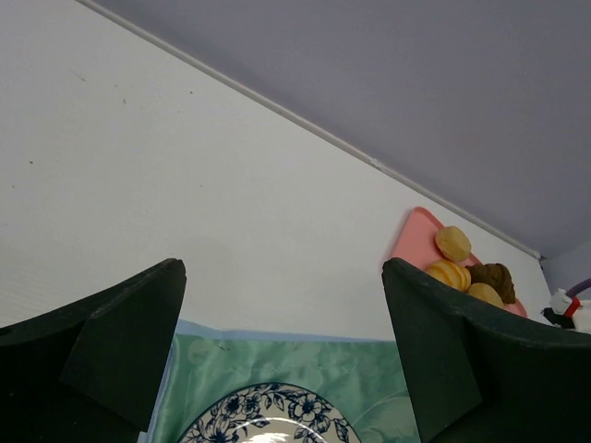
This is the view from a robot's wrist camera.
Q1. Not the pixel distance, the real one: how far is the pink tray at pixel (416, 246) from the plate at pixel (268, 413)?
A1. 38.7 cm

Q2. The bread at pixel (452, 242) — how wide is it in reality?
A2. 6.5 cm

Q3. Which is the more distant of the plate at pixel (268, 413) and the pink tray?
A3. The pink tray

